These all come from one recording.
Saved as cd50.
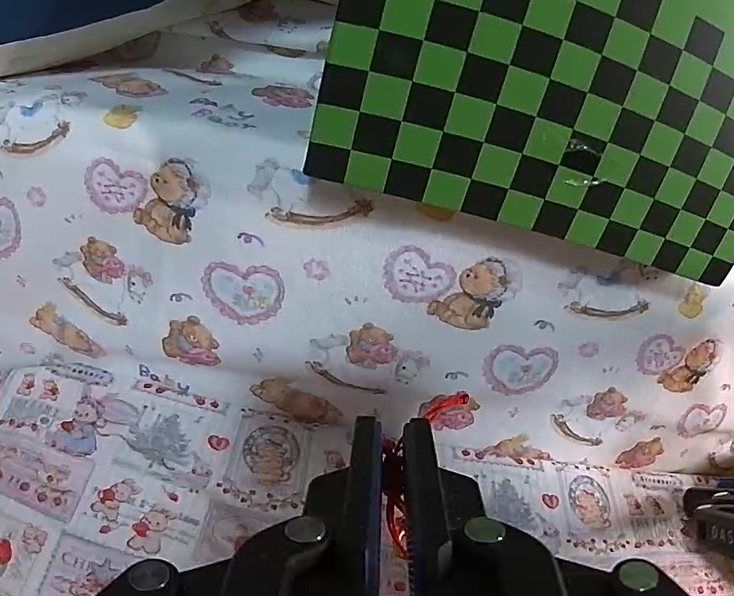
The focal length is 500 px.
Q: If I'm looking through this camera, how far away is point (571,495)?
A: 24.3 centimetres
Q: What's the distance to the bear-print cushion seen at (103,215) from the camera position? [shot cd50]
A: 19.2 centimetres
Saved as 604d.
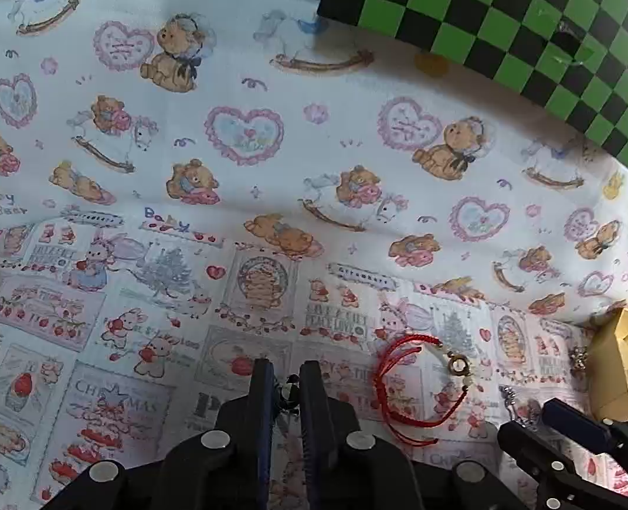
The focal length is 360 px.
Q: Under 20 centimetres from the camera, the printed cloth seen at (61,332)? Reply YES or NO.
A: YES
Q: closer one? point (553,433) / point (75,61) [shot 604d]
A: Point (75,61)
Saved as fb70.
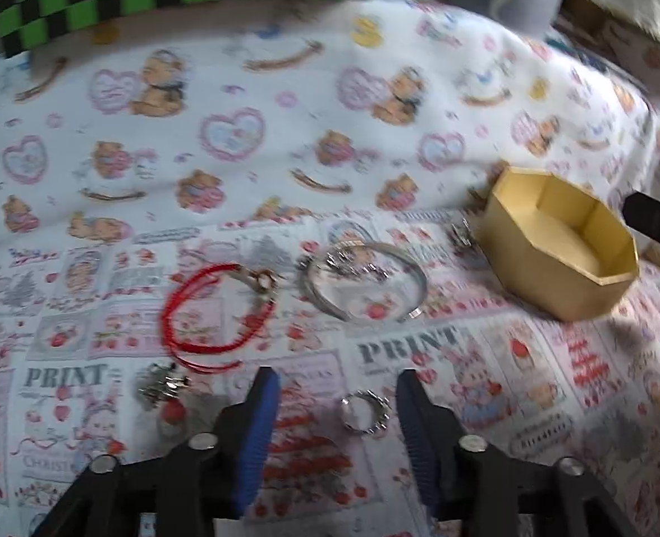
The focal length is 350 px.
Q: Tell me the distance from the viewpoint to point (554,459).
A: 11.9 centimetres
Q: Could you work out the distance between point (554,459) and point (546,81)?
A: 23.0 centimetres
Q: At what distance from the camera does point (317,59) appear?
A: 15.3 centimetres
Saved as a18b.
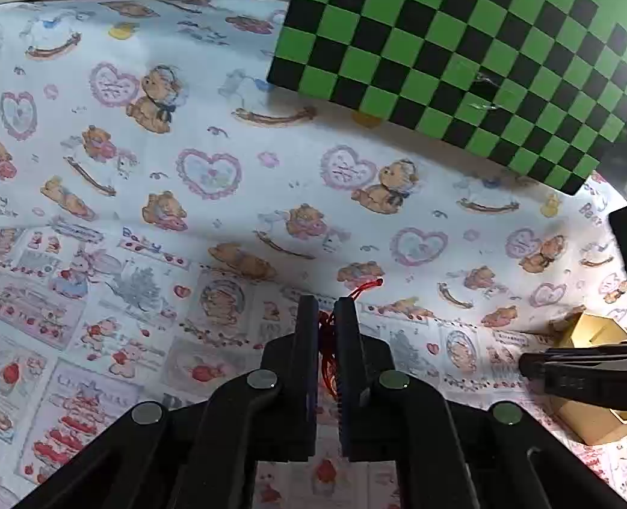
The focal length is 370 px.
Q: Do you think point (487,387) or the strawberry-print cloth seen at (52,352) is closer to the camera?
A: The strawberry-print cloth seen at (52,352)
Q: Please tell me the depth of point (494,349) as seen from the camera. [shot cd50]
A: 22.1 centimetres
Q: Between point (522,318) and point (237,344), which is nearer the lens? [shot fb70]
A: Point (237,344)
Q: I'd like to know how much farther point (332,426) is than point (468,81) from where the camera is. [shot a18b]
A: 5.7 centimetres
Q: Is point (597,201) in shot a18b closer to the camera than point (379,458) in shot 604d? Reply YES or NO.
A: NO
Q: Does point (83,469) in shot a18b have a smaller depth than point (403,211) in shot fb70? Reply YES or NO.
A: YES
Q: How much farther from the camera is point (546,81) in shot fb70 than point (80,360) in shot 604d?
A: 3.8 centimetres
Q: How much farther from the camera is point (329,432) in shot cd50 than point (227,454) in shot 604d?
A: 18.3 centimetres
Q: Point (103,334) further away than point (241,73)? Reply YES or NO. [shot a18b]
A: YES
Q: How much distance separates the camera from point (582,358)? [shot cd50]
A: 22.2 centimetres
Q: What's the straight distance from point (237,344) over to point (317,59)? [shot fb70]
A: 14.6 centimetres
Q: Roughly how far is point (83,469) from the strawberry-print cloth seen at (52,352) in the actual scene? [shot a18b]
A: 14.8 centimetres
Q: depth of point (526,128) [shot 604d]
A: 14.0 centimetres
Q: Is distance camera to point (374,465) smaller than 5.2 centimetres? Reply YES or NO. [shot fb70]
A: NO
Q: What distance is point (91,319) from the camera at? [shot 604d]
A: 15.3 centimetres
